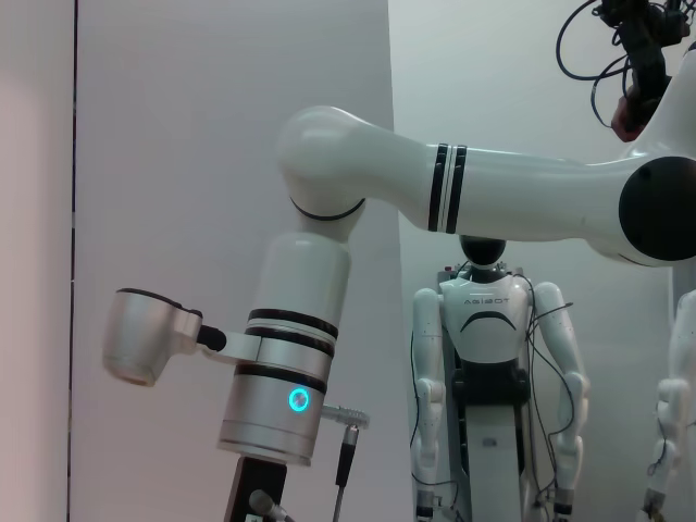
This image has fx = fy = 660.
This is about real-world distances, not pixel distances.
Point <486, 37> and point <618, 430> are 1.72 m apart.
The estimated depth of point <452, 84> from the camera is 2.82 m.
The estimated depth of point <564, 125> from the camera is 2.75 m.
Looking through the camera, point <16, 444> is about 0.72 m away.
